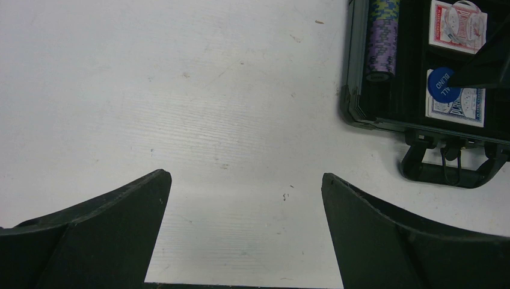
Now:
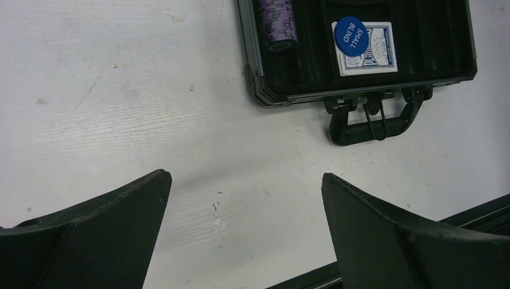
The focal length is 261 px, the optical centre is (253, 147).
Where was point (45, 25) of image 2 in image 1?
[204, 24]
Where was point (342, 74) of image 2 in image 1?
[427, 115]
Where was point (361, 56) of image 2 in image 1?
[449, 104]
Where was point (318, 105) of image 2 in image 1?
[397, 137]
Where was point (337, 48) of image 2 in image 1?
[428, 91]
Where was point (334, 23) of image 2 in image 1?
[429, 70]
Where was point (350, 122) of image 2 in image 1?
[424, 161]
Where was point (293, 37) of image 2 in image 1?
[392, 72]
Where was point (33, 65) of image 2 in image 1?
[188, 48]
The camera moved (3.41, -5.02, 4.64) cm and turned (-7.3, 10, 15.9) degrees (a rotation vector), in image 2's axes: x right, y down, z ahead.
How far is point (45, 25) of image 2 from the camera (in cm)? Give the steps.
In image 1: (204, 24)
Lens distortion: small
With the camera's turn undone = (204, 24) rotated by (7.3, -10, -15.9) degrees = (108, -1)
Disparity in x = 108 - 45 = 63 px
Pixels from centre = 108 - 253 = -145 px
Depth = (focal length * move right - pixels from centre * move ahead) / disparity = (261 * 3.41 - (-145) * 4.64) / 63 = (890.01 - (-672.8)) / 63 = 1562.81 / 63 = 24.8 cm
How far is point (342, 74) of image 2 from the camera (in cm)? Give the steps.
In image 1: (427, 115)
Lens distortion: small
With the camera's turn undone = (427, 115) rotated by (7.3, -10, -15.9) degrees = (354, 47)
Disparity in y = 47 - 74 = -27 px
Pixels from centre = 47 - 147 = -100 px
Depth = (focal length * move down - pixels from centre * move ahead) / disparity = (261 * (-5.02) - (-100) * 4.64) / (-27) = (-1310.22 - (-464)) / (-27) = -846.22 / (-27) = 31.3 cm
